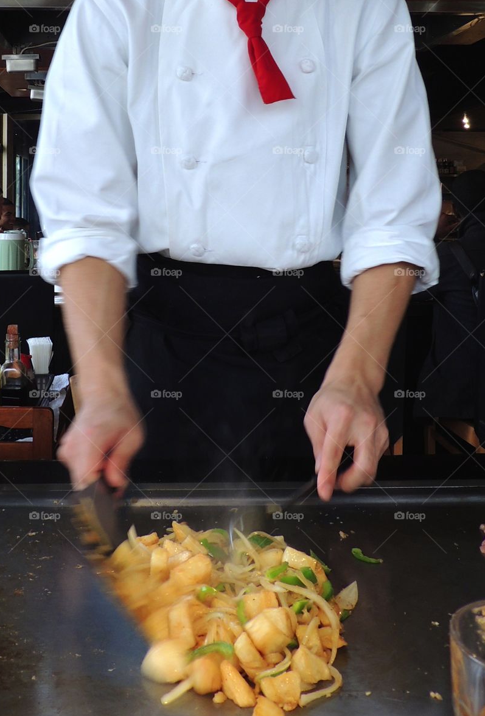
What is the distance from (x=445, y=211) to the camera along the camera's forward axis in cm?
737

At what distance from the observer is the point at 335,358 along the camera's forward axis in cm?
132

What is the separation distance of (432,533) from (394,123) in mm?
795

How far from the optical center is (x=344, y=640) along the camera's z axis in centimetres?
116

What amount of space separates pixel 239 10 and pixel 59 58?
14.3 inches

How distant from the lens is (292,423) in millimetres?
1738

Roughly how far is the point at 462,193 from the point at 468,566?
360 centimetres

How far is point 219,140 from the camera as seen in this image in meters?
1.56

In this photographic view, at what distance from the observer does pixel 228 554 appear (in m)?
1.34

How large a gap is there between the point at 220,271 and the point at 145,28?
0.50 metres

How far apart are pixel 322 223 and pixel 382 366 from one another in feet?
1.27

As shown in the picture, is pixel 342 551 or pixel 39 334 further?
pixel 39 334

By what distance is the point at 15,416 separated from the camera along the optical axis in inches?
108

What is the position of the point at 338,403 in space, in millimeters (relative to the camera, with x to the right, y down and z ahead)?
(142, 68, 1158)

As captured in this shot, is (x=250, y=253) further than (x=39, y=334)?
No

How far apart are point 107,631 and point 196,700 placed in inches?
8.5

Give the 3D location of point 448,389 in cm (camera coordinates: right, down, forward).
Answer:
(105, 16, 400)

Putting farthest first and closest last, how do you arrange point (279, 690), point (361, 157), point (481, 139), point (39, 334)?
point (481, 139)
point (39, 334)
point (361, 157)
point (279, 690)

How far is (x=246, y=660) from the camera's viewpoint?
3.44 ft

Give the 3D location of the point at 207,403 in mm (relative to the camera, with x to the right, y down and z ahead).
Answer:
(-77, 100, 1716)

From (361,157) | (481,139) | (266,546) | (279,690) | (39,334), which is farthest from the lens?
(481,139)

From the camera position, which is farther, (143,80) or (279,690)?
(143,80)

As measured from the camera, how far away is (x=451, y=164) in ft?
37.6
